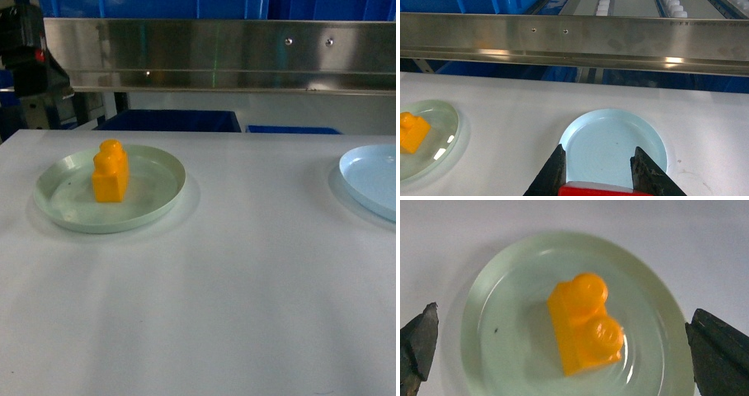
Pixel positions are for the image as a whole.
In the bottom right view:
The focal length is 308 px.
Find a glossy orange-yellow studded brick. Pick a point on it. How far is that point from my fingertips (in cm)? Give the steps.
Where the fingertips would meet: at (562, 325), depth ≈ 10.0 cm
Glossy orange-yellow studded brick: at (586, 322), depth ≈ 20.7 cm
Forward = object depth − fingertip depth = 20.7 − 10.0 = 10.7 cm
Right of the fingertips ≈ 2.5 cm
Down from the fingertips ≈ 2.2 cm
Distance = √(forward² + right² + down²) = √(10.7² + 2.5² + 2.2²) = 11.2 cm
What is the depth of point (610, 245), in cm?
29.1
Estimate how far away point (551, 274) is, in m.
0.271
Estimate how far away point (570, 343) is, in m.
0.211
